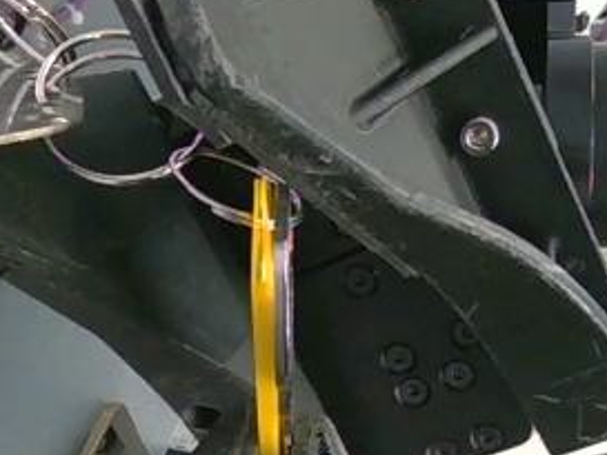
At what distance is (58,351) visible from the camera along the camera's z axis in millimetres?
617

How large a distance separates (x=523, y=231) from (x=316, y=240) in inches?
1.55

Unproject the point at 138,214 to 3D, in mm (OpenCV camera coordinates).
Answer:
(-25, -2, 150)

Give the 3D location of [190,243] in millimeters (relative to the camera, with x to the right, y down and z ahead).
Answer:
(-18, 3, 159)

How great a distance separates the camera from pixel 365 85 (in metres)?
0.142

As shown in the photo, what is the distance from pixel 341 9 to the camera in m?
0.145

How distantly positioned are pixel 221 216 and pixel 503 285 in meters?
0.050

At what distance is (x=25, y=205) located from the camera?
130mm

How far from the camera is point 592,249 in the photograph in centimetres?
17.0

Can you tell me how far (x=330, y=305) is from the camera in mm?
188

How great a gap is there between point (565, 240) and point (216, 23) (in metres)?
0.086

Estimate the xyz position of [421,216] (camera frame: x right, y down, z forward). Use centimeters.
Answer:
(1.7, -0.1, 13.8)

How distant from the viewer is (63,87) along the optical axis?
0.490 feet

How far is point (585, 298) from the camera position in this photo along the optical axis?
0.162 meters

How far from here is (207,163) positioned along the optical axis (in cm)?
17.4

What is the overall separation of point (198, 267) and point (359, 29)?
45 mm
